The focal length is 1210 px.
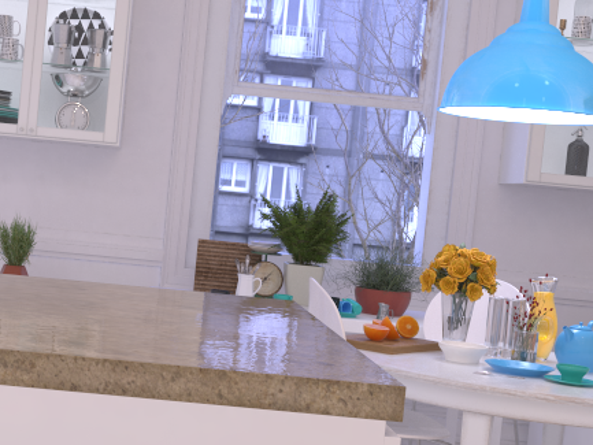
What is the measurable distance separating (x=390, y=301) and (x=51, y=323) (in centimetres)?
342

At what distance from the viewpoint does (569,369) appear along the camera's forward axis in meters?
3.45

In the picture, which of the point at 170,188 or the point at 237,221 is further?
the point at 237,221

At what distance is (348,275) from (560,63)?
1689 millimetres

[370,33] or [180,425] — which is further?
[370,33]

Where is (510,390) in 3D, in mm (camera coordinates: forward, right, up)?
(3230, 546, -436)

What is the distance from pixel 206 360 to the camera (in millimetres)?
1581

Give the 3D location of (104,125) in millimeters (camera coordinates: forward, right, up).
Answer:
(5311, -844, 430)

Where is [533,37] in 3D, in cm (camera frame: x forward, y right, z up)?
(401, 74, 59)

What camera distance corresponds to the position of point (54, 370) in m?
1.49

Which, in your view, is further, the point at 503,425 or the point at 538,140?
the point at 503,425

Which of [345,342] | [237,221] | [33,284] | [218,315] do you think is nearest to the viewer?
[345,342]

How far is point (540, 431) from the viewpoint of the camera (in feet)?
18.4

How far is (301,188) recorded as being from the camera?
9191 millimetres

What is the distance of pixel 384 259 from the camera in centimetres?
529

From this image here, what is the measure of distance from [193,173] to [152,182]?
8.1 inches

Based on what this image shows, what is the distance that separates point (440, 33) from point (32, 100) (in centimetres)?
203

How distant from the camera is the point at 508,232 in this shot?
5.95m

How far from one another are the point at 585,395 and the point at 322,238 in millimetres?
2119

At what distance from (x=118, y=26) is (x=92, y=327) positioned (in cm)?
368

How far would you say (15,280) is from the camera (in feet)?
8.19

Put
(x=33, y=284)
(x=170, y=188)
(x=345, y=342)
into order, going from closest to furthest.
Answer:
1. (x=345, y=342)
2. (x=33, y=284)
3. (x=170, y=188)

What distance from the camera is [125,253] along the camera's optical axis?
18.7ft
